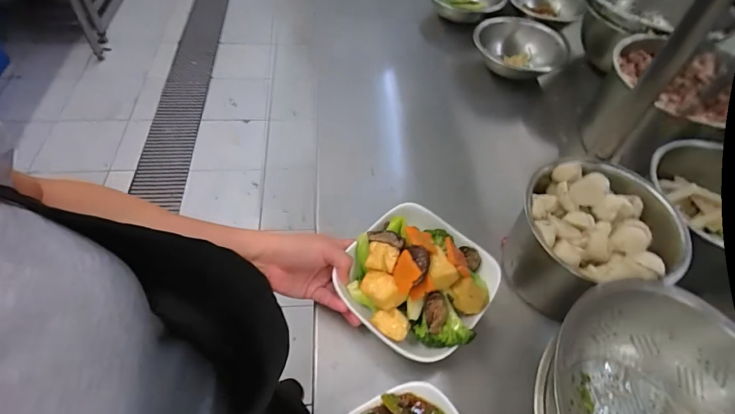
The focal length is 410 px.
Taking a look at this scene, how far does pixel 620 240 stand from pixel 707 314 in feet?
0.322

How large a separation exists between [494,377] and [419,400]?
15.7 cm

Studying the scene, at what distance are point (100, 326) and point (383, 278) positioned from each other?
0.864ft

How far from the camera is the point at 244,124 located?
1794 mm

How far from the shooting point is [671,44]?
358mm

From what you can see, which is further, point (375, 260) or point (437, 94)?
point (437, 94)

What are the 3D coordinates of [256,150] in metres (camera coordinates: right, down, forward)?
(-0.488, -0.248, 1.782)

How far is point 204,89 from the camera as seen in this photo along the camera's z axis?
1.937m

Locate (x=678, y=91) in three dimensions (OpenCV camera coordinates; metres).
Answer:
(0.447, -0.166, 0.584)

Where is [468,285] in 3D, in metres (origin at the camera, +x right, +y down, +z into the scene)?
(0.101, 0.078, 0.406)

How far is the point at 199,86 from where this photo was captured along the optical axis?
1.953 metres

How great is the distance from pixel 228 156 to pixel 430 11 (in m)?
1.242

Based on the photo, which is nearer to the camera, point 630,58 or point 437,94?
point 630,58

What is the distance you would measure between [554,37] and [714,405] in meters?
0.573

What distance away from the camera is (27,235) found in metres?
0.176

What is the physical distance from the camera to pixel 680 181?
515 millimetres

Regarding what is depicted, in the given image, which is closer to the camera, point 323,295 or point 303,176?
point 323,295

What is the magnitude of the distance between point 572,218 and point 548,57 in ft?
1.311

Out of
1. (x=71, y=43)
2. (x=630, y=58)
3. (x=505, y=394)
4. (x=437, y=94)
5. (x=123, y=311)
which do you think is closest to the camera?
(x=123, y=311)

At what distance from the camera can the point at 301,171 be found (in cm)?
175.6

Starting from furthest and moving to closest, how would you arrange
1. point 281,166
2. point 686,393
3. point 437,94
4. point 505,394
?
point 281,166 > point 437,94 > point 505,394 > point 686,393

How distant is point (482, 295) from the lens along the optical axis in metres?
0.410

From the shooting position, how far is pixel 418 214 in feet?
1.564
